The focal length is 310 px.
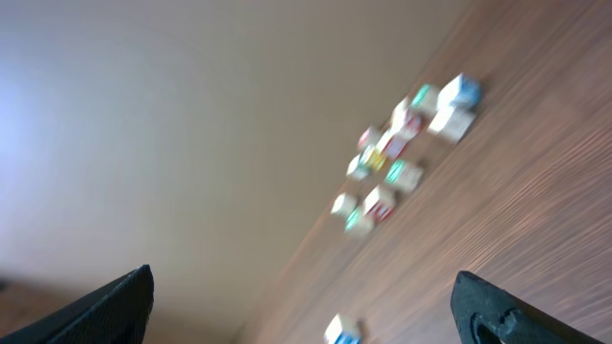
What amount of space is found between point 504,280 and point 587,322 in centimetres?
6.0

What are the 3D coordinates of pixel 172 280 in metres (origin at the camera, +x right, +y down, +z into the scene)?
(-0.385, 0.323, 0.914)

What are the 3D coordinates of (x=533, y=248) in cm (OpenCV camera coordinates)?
(17.4, 5.9, 23.2)

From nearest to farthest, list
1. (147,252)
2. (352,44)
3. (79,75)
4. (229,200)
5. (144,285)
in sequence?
(144,285), (352,44), (79,75), (229,200), (147,252)

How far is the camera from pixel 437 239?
1.099 ft

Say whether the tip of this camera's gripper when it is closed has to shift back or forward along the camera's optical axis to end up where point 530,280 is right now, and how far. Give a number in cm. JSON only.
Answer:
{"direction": "forward", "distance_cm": 12.9}

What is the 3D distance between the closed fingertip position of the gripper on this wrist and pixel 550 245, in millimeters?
220

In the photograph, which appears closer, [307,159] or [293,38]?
[293,38]

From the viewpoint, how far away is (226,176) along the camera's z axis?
71.0 centimetres

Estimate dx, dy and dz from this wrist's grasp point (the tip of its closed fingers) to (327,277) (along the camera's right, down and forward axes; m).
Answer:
(0.045, 0.156, 0.463)

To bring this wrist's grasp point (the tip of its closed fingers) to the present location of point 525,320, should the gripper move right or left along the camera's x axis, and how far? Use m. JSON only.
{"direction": "right", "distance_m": 0.047}

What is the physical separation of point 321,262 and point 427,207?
299mm

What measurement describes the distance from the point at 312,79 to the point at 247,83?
0.125 meters

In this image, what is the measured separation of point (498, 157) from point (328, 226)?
407 millimetres

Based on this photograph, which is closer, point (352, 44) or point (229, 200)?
point (352, 44)

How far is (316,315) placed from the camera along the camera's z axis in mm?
532

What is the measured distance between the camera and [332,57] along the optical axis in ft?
1.828

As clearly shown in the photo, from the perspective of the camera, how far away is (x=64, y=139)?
2.211ft

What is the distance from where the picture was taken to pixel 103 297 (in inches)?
2.84

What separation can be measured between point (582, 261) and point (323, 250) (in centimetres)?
46.8

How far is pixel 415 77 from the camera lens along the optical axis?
56.4 centimetres

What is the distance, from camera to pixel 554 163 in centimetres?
24.5

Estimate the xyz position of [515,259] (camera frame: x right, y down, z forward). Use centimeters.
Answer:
(16.7, 6.9, 24.1)

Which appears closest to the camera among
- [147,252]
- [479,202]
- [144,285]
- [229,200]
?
[144,285]

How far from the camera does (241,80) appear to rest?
0.591 meters

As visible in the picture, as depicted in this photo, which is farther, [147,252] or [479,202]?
[147,252]

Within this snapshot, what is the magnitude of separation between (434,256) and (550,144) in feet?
0.488
